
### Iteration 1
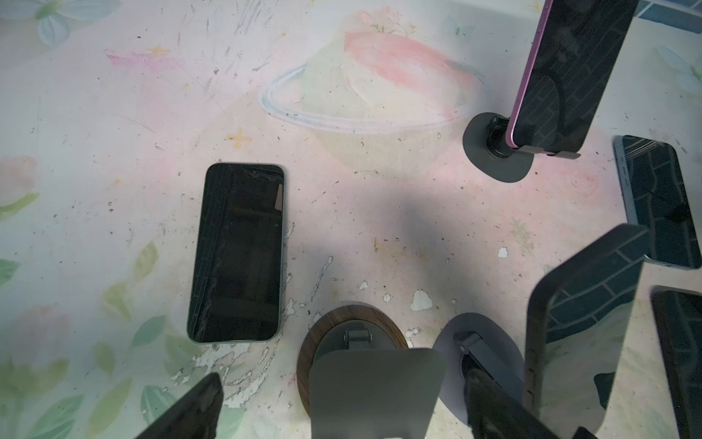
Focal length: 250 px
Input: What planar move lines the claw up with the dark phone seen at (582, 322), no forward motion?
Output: 4.2in right, then 0.3in up

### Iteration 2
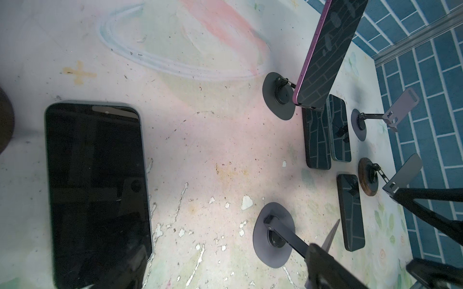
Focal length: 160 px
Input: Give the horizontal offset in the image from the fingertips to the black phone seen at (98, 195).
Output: 4.4in left
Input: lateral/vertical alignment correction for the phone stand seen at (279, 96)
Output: 4.0in right, then 1.9in up

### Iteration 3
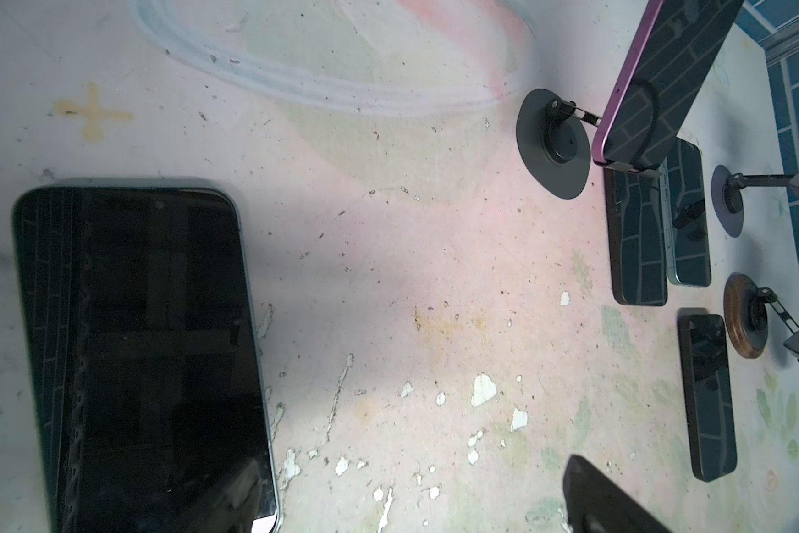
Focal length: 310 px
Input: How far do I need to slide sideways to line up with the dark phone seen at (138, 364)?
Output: 4.1in left
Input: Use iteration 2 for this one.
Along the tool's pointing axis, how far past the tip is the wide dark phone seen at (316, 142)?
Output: about 9.5in
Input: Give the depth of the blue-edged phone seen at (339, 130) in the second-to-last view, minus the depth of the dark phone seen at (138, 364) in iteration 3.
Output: 10.2in
